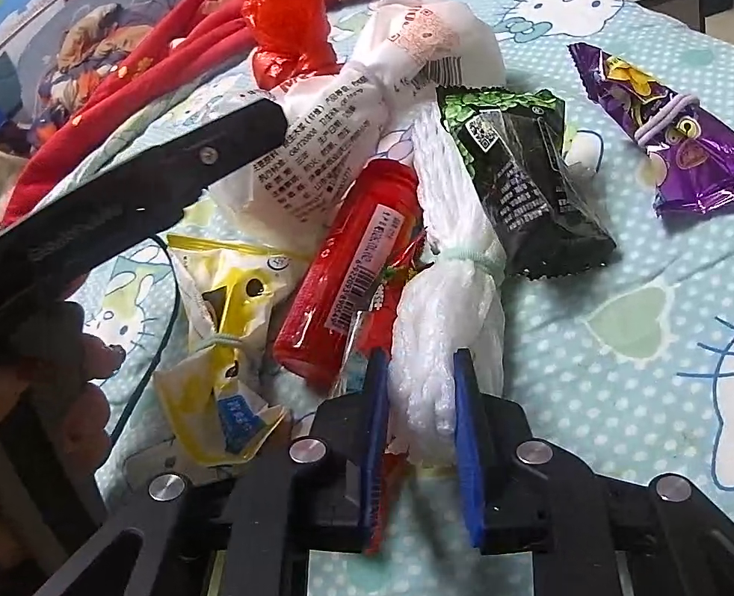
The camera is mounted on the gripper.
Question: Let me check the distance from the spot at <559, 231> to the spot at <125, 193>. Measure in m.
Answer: approx 0.128 m

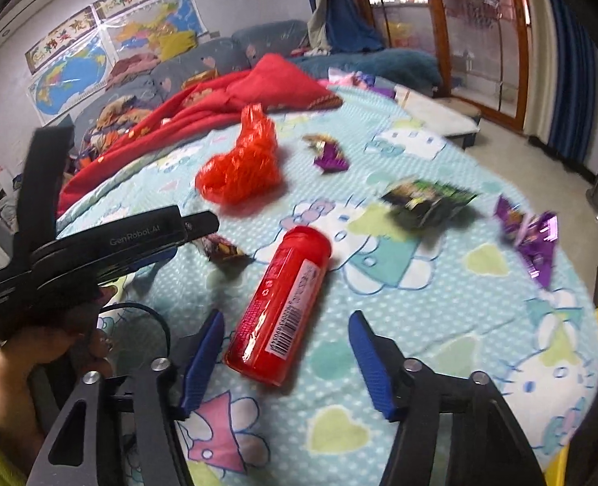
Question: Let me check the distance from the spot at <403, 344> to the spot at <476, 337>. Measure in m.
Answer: approx 0.046 m

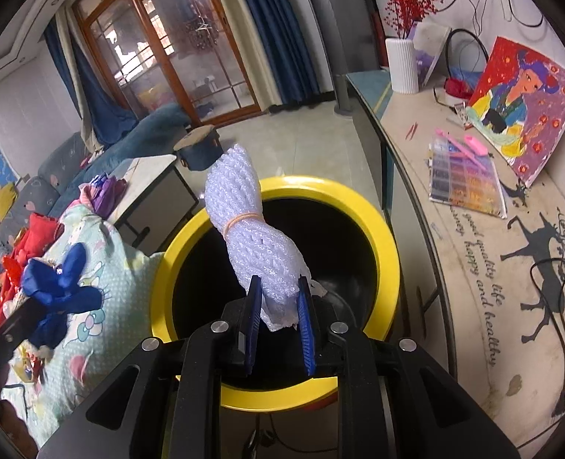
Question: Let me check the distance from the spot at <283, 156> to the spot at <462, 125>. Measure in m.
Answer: approx 1.062 m

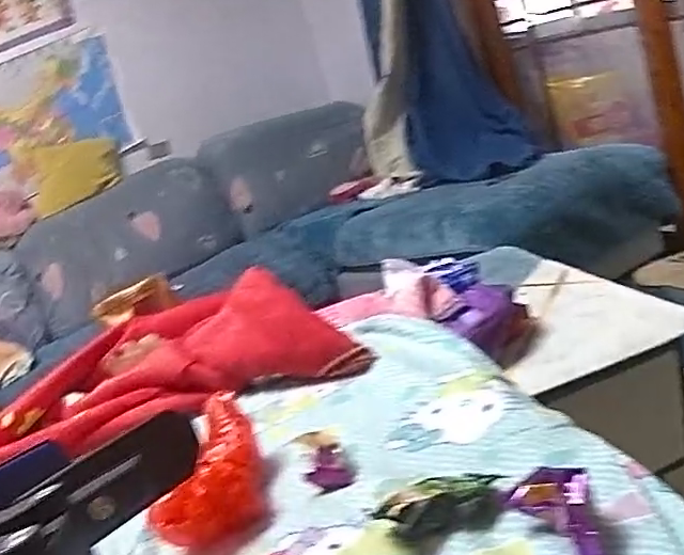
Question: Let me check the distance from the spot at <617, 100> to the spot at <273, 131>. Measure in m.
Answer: approx 1.608 m

